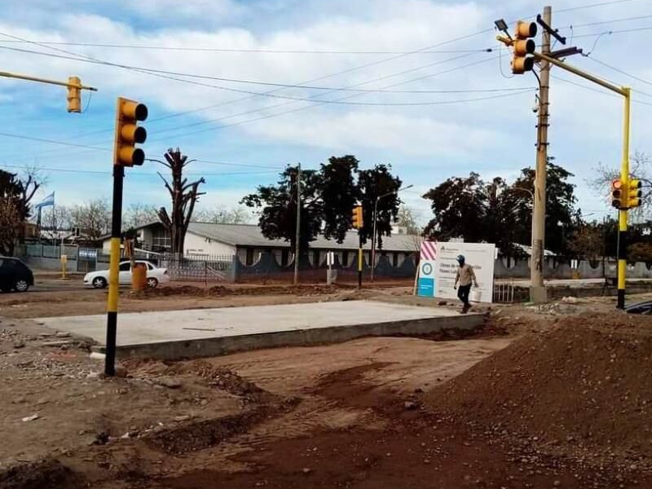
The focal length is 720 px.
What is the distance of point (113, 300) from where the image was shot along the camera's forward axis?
9.33 metres

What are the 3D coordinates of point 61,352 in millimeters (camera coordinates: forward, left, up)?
(11427, 4211, -1721)

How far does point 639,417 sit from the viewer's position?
7464mm

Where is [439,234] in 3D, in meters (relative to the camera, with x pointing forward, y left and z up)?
(61.15, -9.73, 0.86)

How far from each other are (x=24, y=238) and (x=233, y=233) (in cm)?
1835

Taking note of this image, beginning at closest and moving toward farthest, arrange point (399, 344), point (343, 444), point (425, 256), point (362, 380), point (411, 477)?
point (411, 477) < point (343, 444) < point (362, 380) < point (399, 344) < point (425, 256)

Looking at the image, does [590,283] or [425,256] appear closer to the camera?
[425,256]

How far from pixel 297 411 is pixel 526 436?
2.83 meters

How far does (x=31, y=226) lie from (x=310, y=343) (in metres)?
65.2

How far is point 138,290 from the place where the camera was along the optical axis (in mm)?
30104

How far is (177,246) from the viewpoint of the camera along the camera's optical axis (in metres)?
53.7

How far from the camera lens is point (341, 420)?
8523 millimetres

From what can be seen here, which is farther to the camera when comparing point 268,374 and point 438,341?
point 438,341

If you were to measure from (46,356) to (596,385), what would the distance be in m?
7.81

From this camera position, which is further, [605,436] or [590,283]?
[590,283]

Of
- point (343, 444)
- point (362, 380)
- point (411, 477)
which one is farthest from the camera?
point (362, 380)

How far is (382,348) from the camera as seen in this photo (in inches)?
565

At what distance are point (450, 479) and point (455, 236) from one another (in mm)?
54778

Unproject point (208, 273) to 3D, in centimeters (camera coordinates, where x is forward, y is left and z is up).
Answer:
(4606, 757, -186)

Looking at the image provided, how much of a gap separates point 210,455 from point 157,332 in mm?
7492

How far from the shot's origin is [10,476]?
225 inches

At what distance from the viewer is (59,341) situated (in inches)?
492

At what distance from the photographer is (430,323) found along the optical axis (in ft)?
61.2
